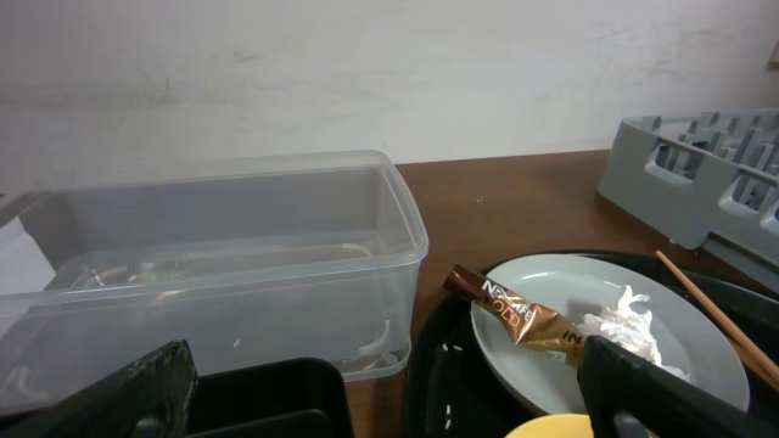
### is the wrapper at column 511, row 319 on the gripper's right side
Yes.

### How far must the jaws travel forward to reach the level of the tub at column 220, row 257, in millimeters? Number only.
279

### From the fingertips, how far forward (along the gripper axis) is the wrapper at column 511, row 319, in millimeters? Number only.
158

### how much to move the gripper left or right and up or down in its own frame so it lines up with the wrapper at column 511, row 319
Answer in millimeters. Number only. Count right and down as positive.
[90, 121]

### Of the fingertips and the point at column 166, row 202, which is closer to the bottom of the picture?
The fingertips.

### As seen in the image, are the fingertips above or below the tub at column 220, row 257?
Below.

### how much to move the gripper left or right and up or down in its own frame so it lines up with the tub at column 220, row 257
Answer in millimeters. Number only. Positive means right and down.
[-176, 142]

